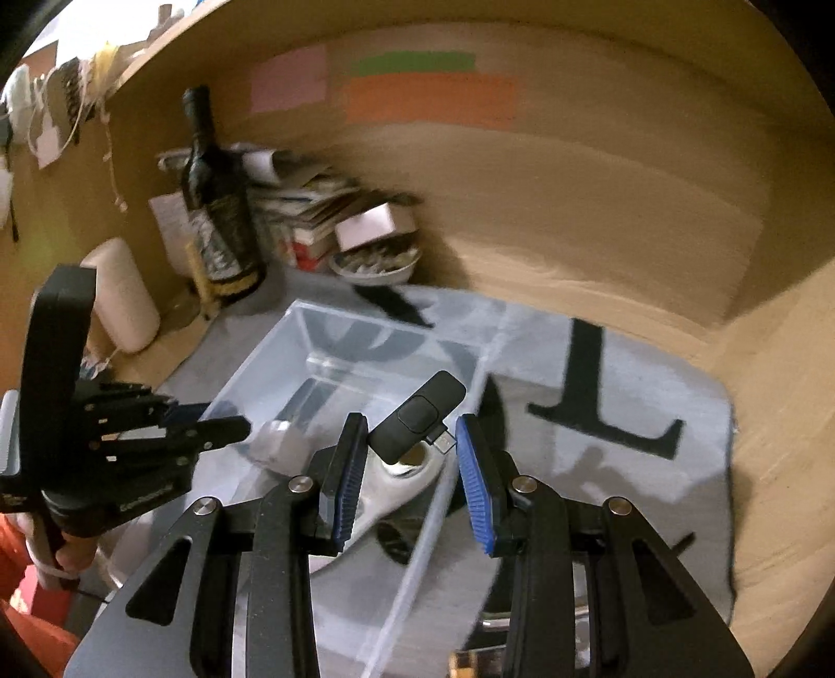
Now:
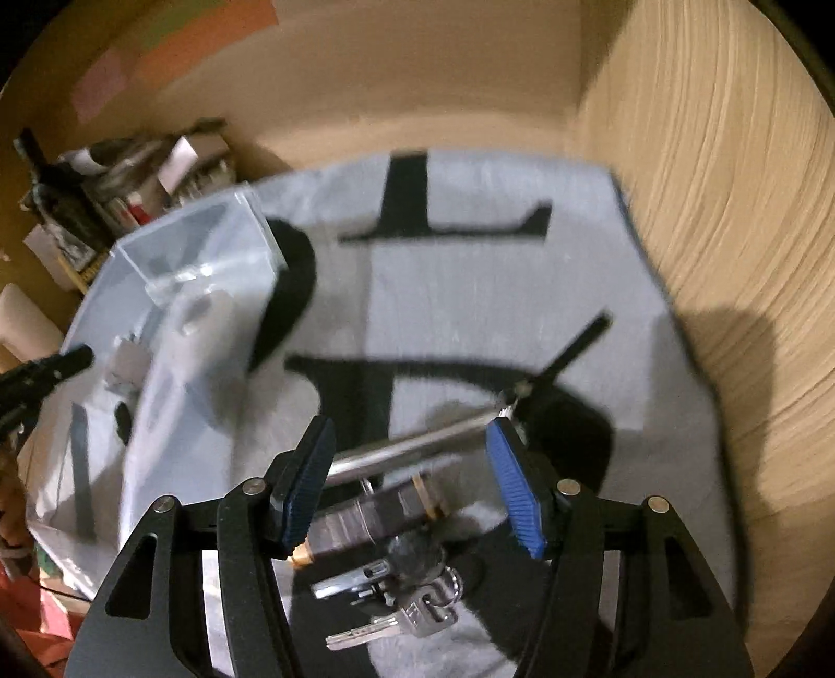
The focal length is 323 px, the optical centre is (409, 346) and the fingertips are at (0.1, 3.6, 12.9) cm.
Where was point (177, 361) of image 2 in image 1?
[376, 494]
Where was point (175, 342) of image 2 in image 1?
[378, 475]
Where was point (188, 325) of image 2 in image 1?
[396, 464]
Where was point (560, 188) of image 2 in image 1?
[695, 408]
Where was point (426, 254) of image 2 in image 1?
[592, 449]
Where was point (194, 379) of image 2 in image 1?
[386, 514]
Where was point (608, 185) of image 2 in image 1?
[727, 414]
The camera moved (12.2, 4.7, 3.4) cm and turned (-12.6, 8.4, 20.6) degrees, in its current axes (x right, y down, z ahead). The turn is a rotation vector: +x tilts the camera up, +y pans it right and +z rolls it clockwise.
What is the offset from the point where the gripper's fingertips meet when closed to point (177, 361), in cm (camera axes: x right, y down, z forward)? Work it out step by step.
In image 1: (376, 494)
Lens distortion: too large to triangulate
Depth by eye: about 16.5 cm
Right of the camera: about -14.6 cm
Down from the camera: about 0.9 cm
Offset = (right, down, depth) - fingertips = (-14.6, 0.9, 16.5) - (0.1, 3.6, 12.9) = (-14.7, -2.7, 3.6) cm
Is that point where the fingertips would close? no
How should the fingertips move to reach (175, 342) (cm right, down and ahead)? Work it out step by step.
In image 1: (378, 475)
Lens distortion: too large to triangulate
Depth by eye: about 16.7 cm
Right of the camera: about -15.0 cm
Down from the camera: about -0.2 cm
Offset = (right, down, depth) - fingertips = (-15.0, -0.2, 16.7) - (0.1, 3.6, 12.9) = (-15.1, -3.8, 3.8) cm
Is that point where the fingertips would close? no
